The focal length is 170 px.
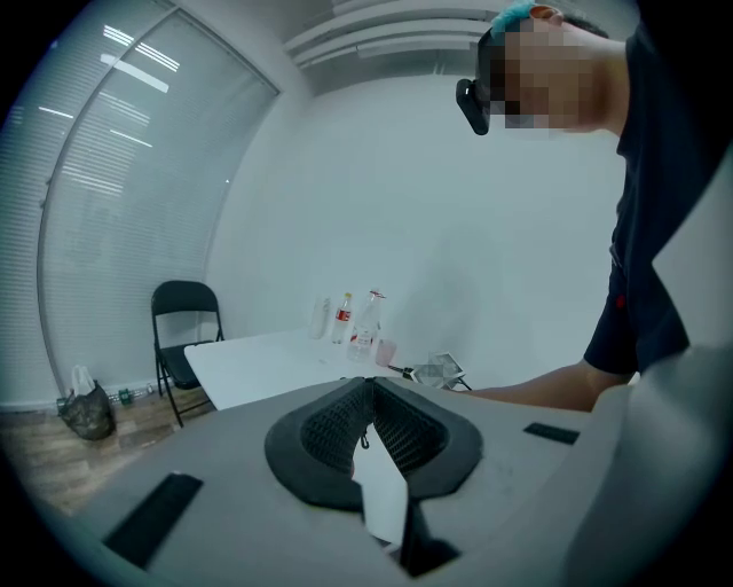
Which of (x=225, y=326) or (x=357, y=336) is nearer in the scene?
(x=357, y=336)

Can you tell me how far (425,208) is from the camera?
69.3cm

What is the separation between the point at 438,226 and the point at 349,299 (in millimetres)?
503

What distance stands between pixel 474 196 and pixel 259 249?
4.223ft

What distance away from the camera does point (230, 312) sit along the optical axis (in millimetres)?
1127

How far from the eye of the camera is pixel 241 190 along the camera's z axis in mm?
978

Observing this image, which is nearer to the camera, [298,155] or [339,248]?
[339,248]

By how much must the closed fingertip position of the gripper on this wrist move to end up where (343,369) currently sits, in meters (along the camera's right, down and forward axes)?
(-0.099, 0.225, 0.478)

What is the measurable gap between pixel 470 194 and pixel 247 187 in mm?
1427

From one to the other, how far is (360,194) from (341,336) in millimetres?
714

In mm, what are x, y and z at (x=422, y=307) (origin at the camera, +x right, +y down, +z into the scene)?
(217, 62, 680)

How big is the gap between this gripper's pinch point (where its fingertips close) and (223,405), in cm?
40.2

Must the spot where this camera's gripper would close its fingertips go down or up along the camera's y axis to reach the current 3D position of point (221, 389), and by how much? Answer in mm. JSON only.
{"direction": "down", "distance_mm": 175}

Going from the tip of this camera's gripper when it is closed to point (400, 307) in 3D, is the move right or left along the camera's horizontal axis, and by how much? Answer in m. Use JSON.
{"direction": "right", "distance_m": 0.125}

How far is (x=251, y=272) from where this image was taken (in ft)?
3.53

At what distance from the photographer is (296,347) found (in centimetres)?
64.1

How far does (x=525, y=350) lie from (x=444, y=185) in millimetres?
767

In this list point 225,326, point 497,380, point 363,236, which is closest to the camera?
point 497,380

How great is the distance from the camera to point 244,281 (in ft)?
3.60

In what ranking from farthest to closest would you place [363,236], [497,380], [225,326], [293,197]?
[225,326]
[293,197]
[363,236]
[497,380]

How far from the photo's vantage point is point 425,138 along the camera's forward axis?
70.2 centimetres

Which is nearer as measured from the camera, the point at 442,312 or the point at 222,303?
the point at 442,312

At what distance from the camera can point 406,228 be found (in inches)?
28.35

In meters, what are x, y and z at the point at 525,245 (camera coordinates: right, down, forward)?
(0.621, -0.185, 0.535)

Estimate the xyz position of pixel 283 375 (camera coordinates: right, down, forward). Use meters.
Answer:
(-0.250, 0.245, 0.452)

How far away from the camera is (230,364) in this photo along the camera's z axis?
1.314 ft

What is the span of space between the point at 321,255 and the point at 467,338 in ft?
2.56
